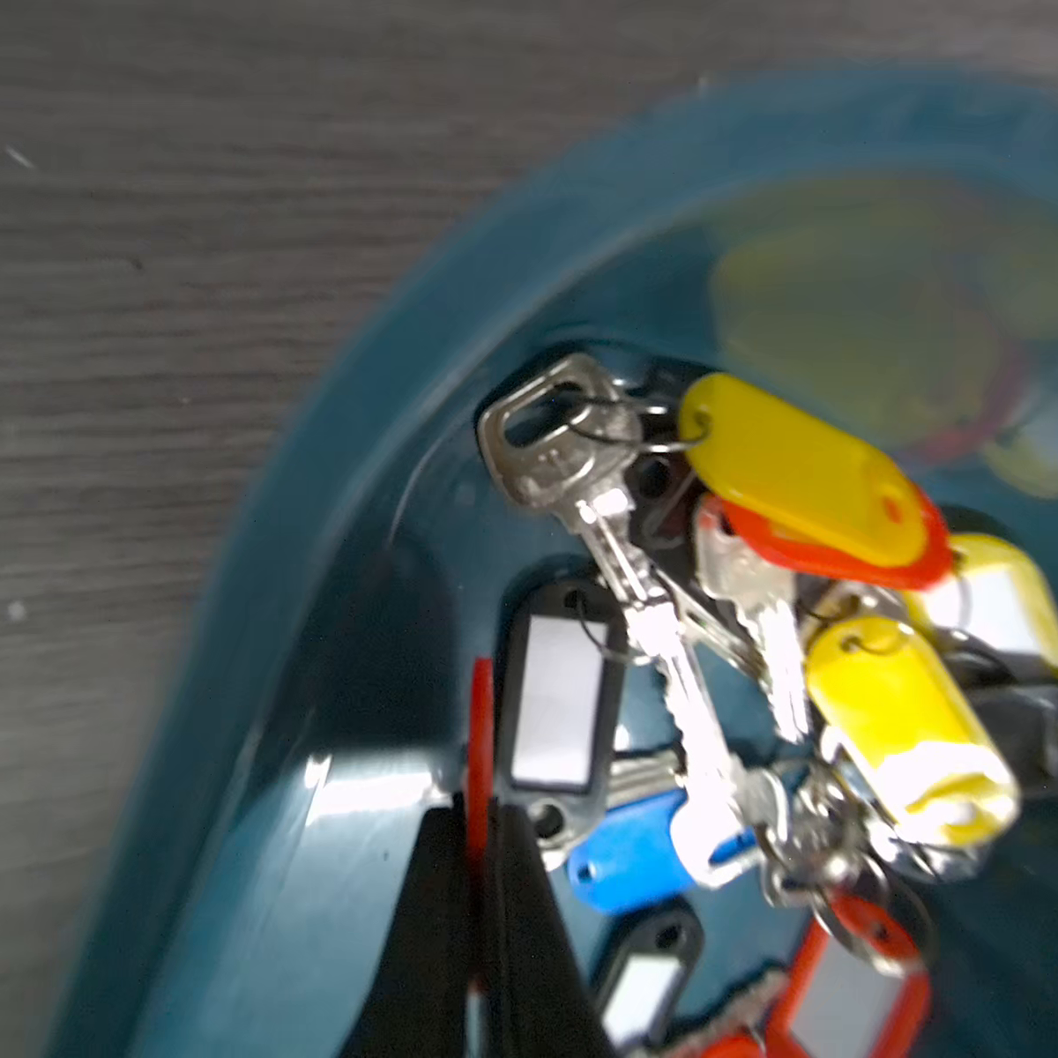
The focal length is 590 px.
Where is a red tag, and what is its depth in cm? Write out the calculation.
Location: (480, 725)
Endpoints: (473, 883), (486, 658)
Span in pixels = sqrt((486 - 473)^2 + (883 - 658)^2) = 225 px
Real span ≈ 3.3 cm
Distance from the camera = focal length * real span / span in pixels = 590 * 3.3 / 225 = 8.7 cm
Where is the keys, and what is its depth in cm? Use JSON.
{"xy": [656, 632], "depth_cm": 10.7}
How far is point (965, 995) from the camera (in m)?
0.119
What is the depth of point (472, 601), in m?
0.105
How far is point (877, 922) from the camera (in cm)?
12.3
